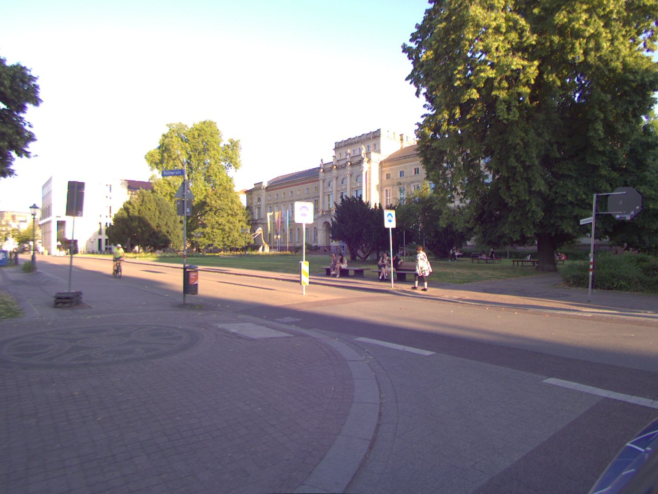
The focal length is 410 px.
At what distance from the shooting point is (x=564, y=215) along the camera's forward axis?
21.7 m

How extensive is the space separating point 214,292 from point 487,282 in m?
11.3

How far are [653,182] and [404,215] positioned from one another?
43.1 feet

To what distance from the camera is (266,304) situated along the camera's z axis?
11306 millimetres

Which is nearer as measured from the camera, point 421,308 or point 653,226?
point 421,308

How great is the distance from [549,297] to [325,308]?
7811 millimetres

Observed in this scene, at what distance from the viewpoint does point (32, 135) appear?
1104 centimetres

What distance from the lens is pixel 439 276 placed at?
64.6ft

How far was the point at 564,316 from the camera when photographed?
373 inches

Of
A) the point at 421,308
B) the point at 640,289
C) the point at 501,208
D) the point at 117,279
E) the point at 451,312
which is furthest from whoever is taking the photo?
the point at 501,208

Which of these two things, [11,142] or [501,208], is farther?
[501,208]

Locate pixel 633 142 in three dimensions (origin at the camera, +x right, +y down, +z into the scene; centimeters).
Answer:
(1633, -541, 2261)

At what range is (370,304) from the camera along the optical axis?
1111cm

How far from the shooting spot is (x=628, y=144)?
20960 millimetres

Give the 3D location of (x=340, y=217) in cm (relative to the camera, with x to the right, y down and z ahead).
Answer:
(88, -232, 3296)

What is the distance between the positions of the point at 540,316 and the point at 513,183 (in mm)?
14146

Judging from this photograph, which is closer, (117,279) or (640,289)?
(640,289)

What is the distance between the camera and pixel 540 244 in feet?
80.7

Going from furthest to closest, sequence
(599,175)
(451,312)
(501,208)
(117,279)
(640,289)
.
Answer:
(501,208), (599,175), (117,279), (640,289), (451,312)

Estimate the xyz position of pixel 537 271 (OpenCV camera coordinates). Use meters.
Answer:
(11.34, 1.29, 22.77)

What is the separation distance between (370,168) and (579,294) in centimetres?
6669

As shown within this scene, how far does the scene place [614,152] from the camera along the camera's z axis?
2074 cm

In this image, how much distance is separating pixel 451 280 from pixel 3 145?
16.7 metres
